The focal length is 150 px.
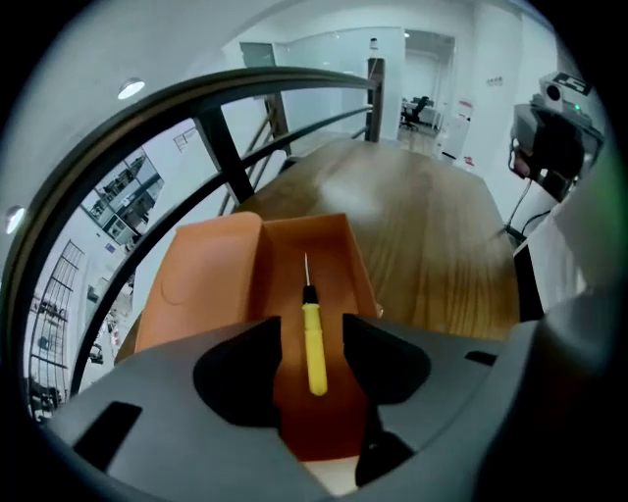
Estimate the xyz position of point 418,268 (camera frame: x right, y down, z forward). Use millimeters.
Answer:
(141, 29, 172)

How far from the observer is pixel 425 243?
19.1 centimetres

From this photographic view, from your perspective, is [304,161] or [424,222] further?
[304,161]

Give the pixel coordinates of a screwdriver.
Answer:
(315, 348)

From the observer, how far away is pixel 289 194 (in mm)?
305

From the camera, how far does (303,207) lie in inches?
10.78

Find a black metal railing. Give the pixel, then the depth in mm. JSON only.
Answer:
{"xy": [235, 158], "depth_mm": 318}

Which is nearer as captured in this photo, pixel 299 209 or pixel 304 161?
pixel 299 209

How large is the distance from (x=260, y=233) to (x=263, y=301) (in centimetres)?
8.1

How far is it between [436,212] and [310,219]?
24.1cm

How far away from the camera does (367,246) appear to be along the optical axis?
0.203m

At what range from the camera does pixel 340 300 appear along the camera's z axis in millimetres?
160

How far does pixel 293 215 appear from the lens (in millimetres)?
265

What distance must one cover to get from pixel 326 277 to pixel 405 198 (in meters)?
0.225

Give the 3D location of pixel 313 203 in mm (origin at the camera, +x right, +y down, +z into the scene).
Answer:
(1, -83, 277)

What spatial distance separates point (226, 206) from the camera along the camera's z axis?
6.810 ft

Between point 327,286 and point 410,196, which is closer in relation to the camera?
point 327,286

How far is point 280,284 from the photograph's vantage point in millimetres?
179

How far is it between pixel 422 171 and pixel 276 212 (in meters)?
0.387
